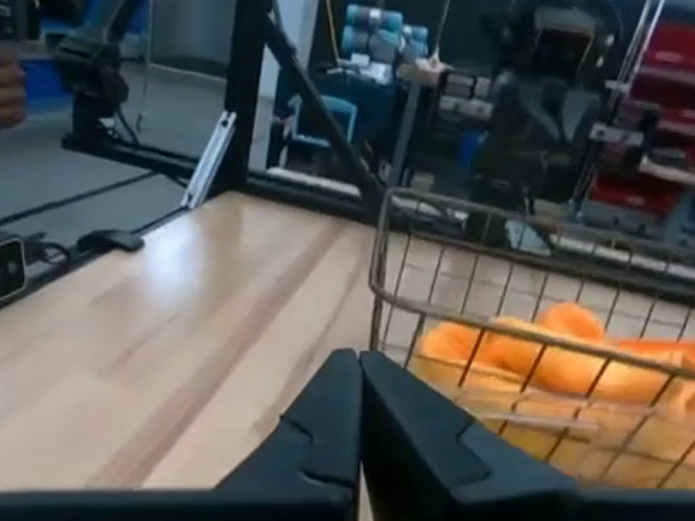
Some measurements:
**What is the distance between the camera and point (692, 473) in cm? Use a full sentence.**
Along the camera's viewing axis, point (692, 473) is 28.5 centimetres out.

**As seen in the photo, which lies farther from the camera: point (670, 55) or point (379, 91)? Use a full sentence.**
Of point (670, 55) and point (379, 91), the one with the larger depth is point (670, 55).

**Looking at this photo, what's the depth of point (52, 193) in cm? Use a full sentence.**
The z-distance from the camera to point (52, 193) is 291.6 centimetres.

**Depth of point (379, 382) from the viewer in cm? Use a full sentence.**
The range from the camera to point (379, 382) is 9.0 centimetres.

**What is the Euclidean distance between point (379, 382) and point (692, 473) in cm? Use a full sentence.**
The actual distance between point (379, 382) and point (692, 473) is close to 27.0 centimetres.

**From this vantage point, how far off is point (393, 284) in cm? Use a full sentence.**
Looking through the camera, point (393, 284) is about 57.9 centimetres away.

**How far off is point (393, 284) from point (379, 91) in cm? Use a full sentence.**
Measured in 3D, the distance from point (379, 91) to point (393, 284) is 220.7 centimetres.

